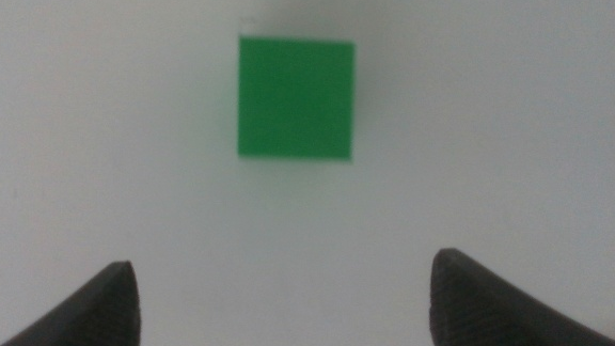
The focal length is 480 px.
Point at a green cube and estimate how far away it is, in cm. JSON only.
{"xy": [295, 97], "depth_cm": 19.8}
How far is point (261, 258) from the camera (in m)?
0.255
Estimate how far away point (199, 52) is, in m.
0.247
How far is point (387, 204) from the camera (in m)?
0.260
